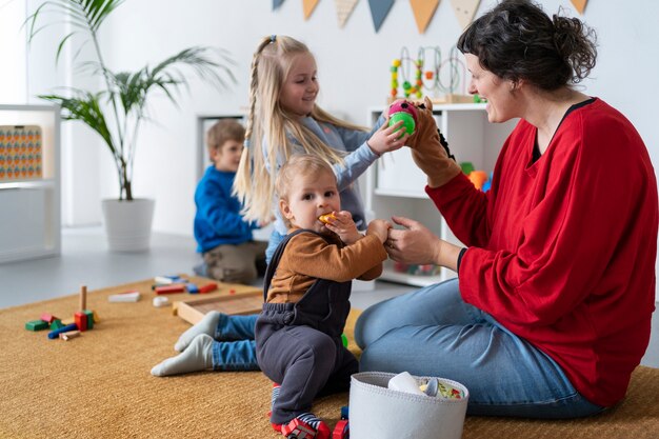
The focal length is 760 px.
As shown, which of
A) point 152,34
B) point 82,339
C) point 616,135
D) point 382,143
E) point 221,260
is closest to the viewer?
point 616,135

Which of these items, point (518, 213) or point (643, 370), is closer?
point (518, 213)

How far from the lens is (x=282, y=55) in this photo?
2254 millimetres

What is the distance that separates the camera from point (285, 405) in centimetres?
169

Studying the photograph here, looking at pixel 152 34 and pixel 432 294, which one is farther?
pixel 152 34

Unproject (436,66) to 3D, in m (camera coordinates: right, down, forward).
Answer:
(0.49, -0.70, 3.52)

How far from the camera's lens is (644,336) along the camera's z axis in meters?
1.66

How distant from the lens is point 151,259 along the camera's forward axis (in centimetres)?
400

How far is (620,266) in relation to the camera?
1.54 m

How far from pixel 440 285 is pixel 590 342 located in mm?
523

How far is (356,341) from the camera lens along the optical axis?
218 cm

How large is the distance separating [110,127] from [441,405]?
174 inches

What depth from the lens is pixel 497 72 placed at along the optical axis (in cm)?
160

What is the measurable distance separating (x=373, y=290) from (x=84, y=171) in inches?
113

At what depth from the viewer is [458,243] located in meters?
3.33

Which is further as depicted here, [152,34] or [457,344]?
[152,34]

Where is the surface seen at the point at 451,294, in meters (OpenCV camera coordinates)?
(0.32, 0.19, 1.99)

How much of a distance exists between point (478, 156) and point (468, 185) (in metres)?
1.49

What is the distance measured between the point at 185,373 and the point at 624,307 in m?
1.15

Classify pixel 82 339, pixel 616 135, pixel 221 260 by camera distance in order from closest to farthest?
pixel 616 135 < pixel 82 339 < pixel 221 260

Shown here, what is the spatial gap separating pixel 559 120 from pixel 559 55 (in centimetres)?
15

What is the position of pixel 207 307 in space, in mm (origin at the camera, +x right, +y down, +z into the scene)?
(-428, 312, 2691)

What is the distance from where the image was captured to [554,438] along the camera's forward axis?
64.6 inches
